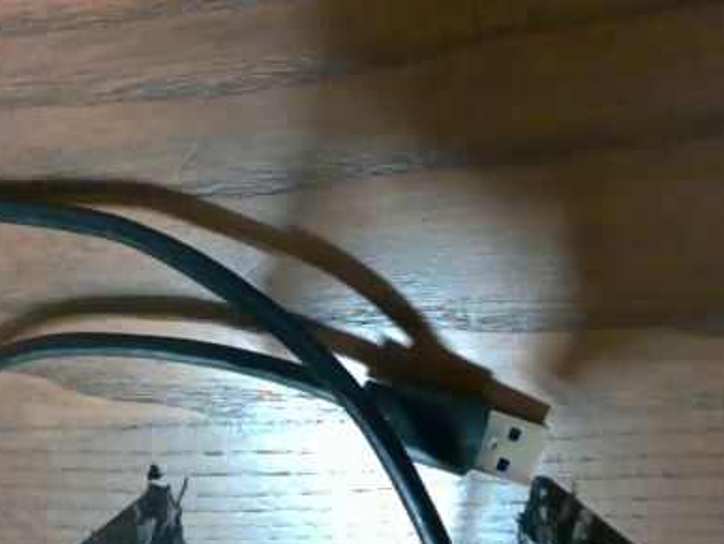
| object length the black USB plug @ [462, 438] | 3.2 cm |
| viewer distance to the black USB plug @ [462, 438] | 11.3 cm |
